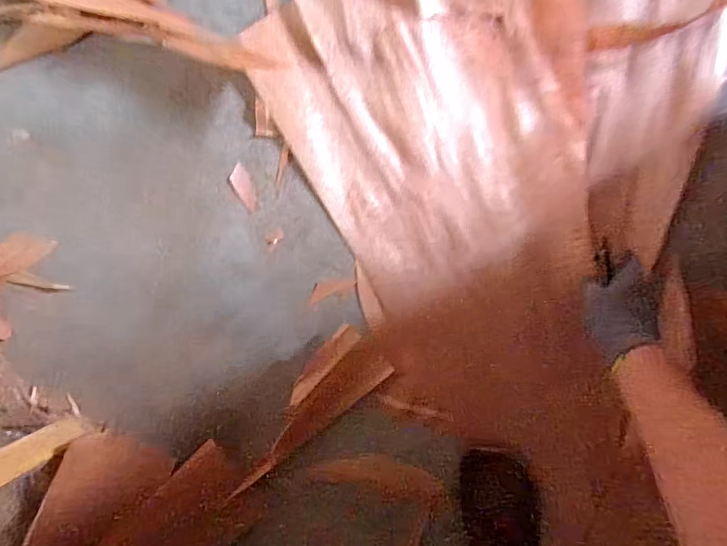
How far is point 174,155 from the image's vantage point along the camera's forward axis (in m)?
0.590

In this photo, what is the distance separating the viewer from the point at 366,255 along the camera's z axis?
1.926 ft

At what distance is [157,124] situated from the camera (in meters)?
0.584

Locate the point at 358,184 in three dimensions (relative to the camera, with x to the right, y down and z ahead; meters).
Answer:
(-0.006, -0.112, 0.575)

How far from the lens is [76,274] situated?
0.626m

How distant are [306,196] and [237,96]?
14.9cm

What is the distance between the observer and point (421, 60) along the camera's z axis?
0.533 meters

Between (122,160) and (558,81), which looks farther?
(122,160)

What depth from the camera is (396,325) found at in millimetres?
593

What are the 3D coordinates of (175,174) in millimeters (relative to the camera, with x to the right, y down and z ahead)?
(-247, -129, 595)

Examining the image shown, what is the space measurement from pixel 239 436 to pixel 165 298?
22.2 centimetres

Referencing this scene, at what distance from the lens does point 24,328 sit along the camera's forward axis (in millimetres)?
638

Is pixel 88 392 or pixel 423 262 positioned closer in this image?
pixel 423 262

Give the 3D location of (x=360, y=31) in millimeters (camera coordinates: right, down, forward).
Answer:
(-3, -285, 536)

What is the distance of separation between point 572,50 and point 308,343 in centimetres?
48.0

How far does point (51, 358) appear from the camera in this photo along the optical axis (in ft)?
2.084

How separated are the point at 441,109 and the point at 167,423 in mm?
570

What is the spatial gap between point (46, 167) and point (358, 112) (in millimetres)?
435

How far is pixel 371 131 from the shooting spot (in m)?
0.560

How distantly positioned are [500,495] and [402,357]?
0.220 meters
